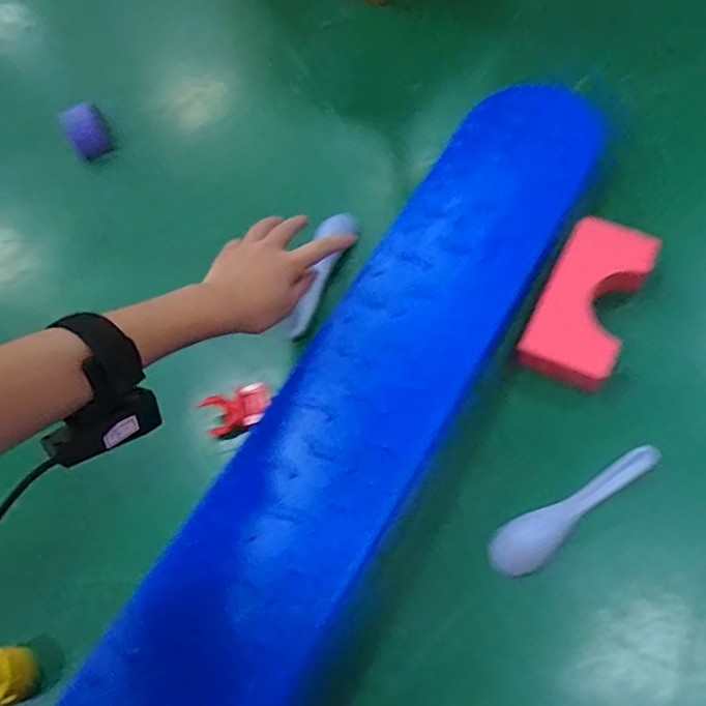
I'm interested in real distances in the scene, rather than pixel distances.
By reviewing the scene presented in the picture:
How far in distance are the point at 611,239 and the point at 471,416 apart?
0.198 metres

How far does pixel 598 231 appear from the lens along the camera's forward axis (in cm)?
53.6

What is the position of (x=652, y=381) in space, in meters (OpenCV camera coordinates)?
(0.255, 0.024, 0.517)

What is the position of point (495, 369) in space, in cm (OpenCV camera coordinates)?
(12.5, 1.4, 53.3)

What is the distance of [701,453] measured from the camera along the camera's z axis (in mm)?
487

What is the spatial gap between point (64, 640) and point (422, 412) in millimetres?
357

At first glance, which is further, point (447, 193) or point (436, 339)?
point (447, 193)

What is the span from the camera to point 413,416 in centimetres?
48.4

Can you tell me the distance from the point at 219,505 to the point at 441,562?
179mm

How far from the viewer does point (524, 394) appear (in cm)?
53.0

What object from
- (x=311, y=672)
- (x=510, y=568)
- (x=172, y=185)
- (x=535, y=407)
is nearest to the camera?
(x=311, y=672)

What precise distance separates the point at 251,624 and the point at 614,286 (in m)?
0.408

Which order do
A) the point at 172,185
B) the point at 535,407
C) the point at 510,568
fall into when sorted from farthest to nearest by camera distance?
the point at 172,185 → the point at 535,407 → the point at 510,568

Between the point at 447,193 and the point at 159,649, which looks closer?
the point at 159,649

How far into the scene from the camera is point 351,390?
0.502 metres

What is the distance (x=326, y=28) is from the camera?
2.582 feet

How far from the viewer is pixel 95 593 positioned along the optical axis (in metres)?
0.527

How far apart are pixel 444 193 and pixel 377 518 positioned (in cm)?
30.6

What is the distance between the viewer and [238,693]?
411 millimetres

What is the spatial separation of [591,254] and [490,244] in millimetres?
87

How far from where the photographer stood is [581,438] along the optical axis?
51.1 centimetres

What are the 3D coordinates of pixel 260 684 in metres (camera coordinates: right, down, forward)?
(-0.063, 0.224, 0.411)

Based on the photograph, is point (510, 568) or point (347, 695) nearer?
point (347, 695)
